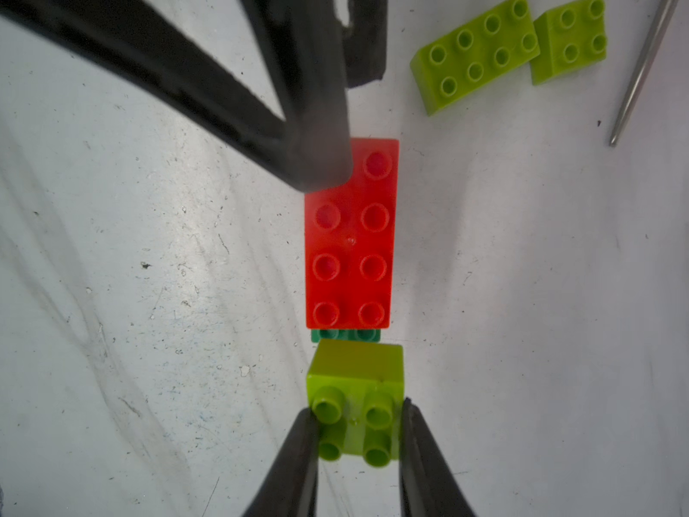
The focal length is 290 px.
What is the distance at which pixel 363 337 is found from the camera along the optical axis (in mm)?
120

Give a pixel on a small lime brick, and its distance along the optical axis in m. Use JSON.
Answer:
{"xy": [356, 369], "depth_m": 0.093}

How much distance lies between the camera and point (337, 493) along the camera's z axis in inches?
9.71

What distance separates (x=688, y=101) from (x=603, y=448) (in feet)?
0.85

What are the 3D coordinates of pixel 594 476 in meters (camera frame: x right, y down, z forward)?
(0.227, 0.184, 0.250)

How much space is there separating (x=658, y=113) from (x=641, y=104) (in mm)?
14

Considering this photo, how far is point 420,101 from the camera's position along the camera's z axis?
17.9cm

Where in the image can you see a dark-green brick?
(345, 335)

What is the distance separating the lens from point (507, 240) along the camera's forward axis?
0.653ft

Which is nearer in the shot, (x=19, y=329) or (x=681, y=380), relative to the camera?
(x=19, y=329)

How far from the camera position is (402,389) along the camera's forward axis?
0.294 ft

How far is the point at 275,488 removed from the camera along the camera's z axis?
64 mm

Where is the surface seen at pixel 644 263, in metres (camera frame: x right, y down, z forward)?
(0.225, 0.003, 0.205)

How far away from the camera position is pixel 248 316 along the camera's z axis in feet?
0.69

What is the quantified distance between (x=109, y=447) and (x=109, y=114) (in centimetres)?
22.7

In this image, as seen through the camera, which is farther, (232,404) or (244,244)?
(232,404)

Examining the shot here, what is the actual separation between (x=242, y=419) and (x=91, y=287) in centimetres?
13.6

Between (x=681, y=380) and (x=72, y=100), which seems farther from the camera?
(x=681, y=380)

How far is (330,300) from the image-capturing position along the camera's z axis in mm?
104
